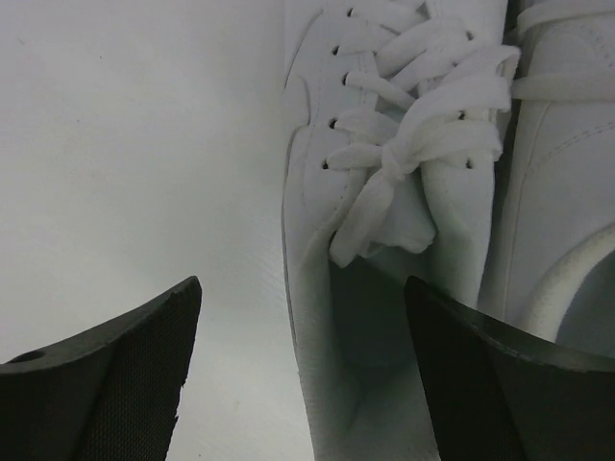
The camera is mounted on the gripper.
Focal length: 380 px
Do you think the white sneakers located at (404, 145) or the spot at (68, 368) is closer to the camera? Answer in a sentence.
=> It's the spot at (68, 368).
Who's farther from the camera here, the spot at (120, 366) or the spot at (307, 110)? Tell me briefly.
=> Farther: the spot at (307, 110)
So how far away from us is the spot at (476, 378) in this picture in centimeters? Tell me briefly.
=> Estimated at 8.7 cm.
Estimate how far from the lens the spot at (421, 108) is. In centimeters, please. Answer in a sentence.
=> Its depth is about 9.0 cm.
